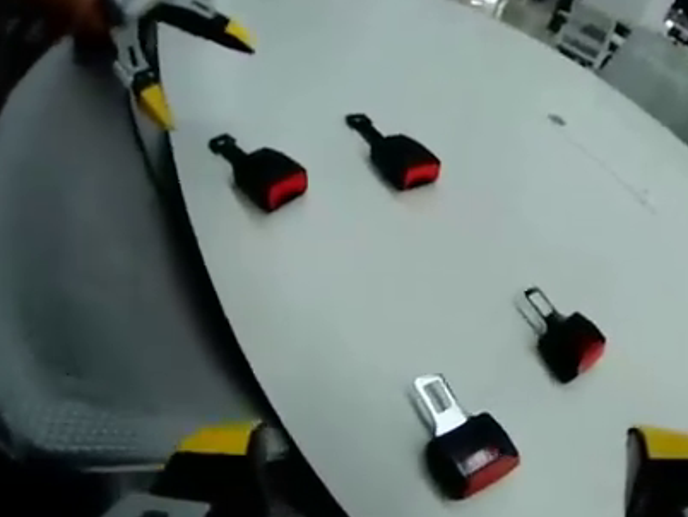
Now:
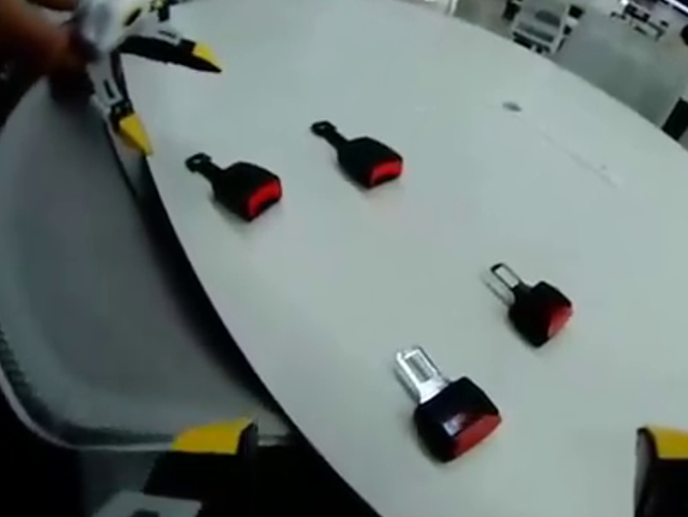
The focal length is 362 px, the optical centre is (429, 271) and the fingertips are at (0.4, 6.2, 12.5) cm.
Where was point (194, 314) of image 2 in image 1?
[200, 311]
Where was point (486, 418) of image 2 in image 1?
[504, 459]
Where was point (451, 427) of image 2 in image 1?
[465, 467]
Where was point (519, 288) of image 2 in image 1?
[552, 317]
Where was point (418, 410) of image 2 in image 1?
[432, 442]
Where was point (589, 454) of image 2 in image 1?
[604, 502]
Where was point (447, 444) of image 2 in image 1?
[458, 483]
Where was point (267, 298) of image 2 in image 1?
[280, 301]
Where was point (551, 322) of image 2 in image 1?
[583, 358]
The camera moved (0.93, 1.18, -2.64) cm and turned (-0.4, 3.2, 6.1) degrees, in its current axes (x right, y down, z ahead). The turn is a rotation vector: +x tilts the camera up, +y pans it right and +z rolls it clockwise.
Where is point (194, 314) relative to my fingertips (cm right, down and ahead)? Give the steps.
In image 1: (200, 311)
Lens distortion: too large to triangulate
Estimated depth ≈ 25.8 cm
Right of the camera ≈ -19.9 cm
Down from the camera ≈ 3.6 cm
From the fingertips = (right, down, depth) − fingertips = (-19.9, 3.6, 25.8) − (0.4, 6.2, 12.5) = (-20.3, -2.6, 13.3) cm
Between the fingers? no
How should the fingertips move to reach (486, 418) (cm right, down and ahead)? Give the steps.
In image 1: (504, 459)
Lens distortion: too large to triangulate
Estimated depth ≈ 23.5 cm
Right of the camera ≈ 4.0 cm
Down from the camera ≈ 10.2 cm
From the fingertips = (right, down, depth) − fingertips = (4.0, 10.2, 23.5) − (0.4, 6.2, 12.5) = (3.6, 4.0, 11.0) cm
Between the fingers? no
